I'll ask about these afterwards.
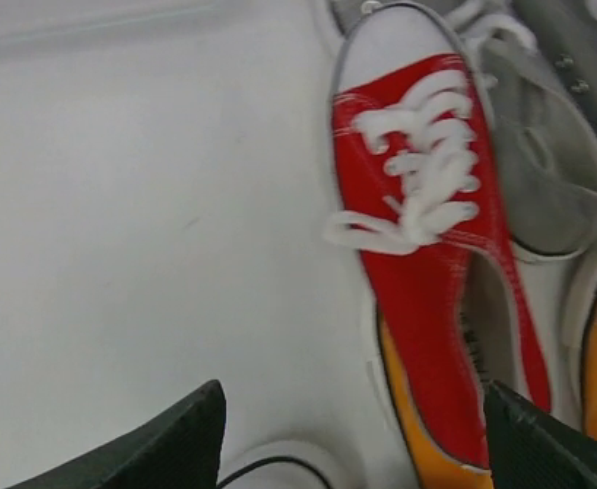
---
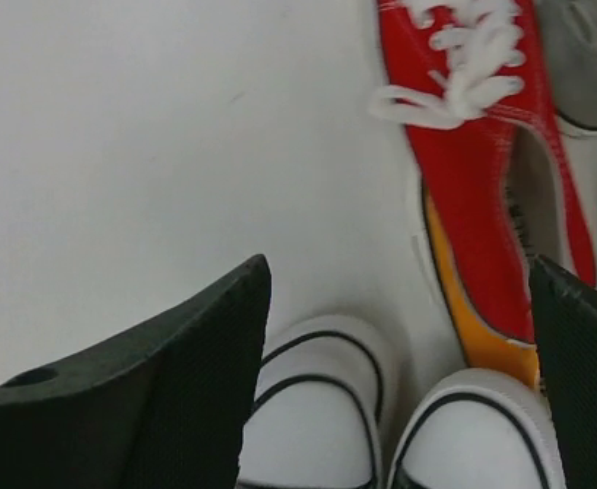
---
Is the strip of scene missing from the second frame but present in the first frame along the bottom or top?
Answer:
Top
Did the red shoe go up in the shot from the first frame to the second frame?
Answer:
Yes
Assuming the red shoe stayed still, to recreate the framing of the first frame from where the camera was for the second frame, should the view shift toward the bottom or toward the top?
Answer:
Toward the top
